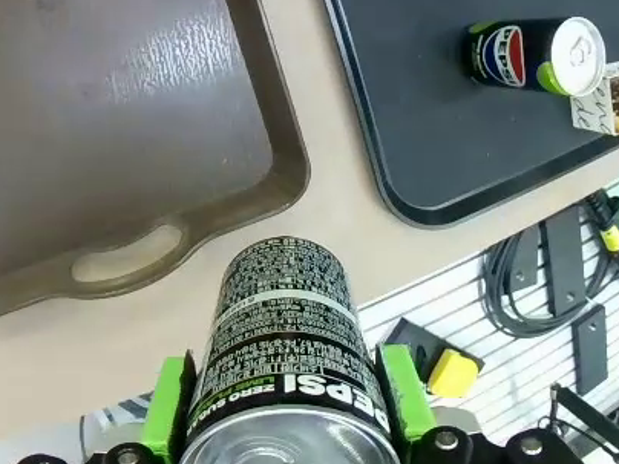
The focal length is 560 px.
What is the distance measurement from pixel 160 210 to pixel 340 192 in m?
0.14

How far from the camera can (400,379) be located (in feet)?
0.49

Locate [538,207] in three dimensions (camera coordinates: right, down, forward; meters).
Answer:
(0.214, -0.021, 0.488)

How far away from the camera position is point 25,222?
36.2cm

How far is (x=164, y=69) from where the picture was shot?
1.177 feet

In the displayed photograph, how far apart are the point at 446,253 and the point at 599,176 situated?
188 millimetres

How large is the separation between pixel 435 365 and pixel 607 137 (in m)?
0.34

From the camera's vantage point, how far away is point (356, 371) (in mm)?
140

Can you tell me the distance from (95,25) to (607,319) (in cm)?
80.5

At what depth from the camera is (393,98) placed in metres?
0.41

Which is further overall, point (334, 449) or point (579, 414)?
point (579, 414)

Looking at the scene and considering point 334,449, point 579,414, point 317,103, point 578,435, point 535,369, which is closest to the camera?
point 334,449

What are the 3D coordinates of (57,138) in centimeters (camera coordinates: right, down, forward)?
(-17.3, -6.4, 35.1)

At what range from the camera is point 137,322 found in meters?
0.41

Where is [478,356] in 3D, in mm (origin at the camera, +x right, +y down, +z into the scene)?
(230, 169, 719)

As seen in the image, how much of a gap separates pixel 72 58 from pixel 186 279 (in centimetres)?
18.2

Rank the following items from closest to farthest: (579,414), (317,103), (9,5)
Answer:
(9,5)
(317,103)
(579,414)

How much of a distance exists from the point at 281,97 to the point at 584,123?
285 mm

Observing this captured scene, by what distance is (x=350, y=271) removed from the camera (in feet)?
1.48

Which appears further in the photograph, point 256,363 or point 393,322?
point 393,322

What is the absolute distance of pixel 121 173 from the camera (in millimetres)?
372

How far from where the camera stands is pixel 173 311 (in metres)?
0.42

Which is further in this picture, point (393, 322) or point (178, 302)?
point (393, 322)
